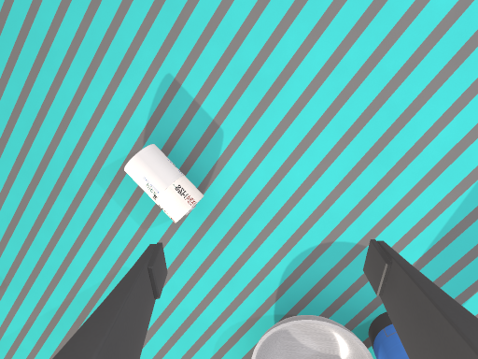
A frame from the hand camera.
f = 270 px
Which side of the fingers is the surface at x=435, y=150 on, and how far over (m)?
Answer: 0.138 m right.
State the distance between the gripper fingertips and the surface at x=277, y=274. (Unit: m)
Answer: 0.146 m.
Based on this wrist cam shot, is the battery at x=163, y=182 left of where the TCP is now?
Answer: Yep.
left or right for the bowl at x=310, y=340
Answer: Right.
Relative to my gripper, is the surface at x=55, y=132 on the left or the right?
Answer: Left.
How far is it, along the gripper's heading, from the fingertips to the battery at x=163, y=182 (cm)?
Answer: 10.1 cm.
